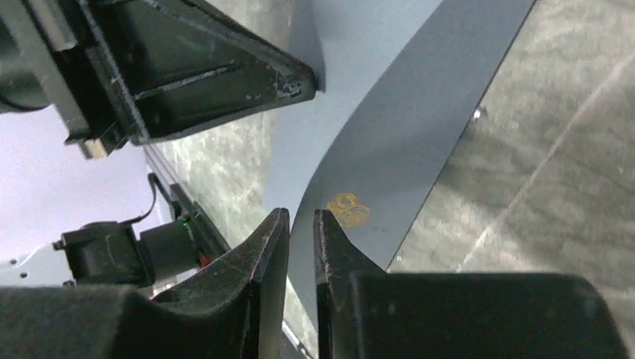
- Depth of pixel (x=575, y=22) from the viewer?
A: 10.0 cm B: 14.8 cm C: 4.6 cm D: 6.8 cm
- A
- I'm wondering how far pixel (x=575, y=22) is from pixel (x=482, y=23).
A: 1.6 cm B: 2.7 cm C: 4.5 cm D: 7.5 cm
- B
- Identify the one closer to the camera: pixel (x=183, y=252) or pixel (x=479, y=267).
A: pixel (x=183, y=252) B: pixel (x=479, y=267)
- B
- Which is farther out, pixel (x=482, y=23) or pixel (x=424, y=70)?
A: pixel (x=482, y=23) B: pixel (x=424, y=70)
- B
